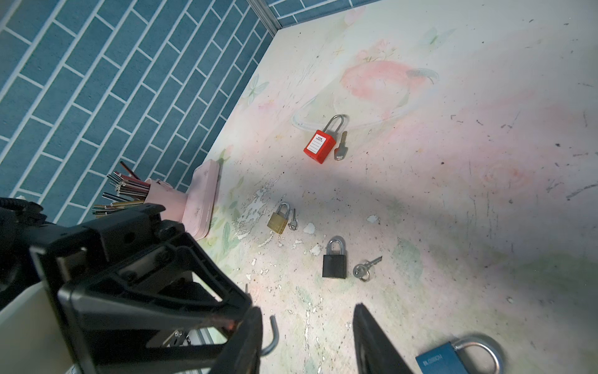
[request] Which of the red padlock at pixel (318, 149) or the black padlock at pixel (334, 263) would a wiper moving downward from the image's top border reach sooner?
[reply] the red padlock
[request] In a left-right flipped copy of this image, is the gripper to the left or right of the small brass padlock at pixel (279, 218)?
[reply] left
